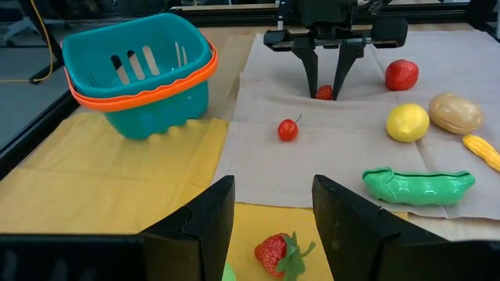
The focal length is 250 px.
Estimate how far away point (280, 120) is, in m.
0.338
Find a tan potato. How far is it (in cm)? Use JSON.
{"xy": [455, 114], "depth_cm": 28.7}
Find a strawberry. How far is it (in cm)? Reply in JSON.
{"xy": [276, 253], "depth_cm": 18.9}
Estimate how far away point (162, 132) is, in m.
0.325
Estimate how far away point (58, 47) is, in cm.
230.1
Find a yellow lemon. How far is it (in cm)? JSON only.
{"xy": [407, 124], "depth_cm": 27.5}
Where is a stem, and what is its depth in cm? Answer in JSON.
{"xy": [313, 244], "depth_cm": 21.5}
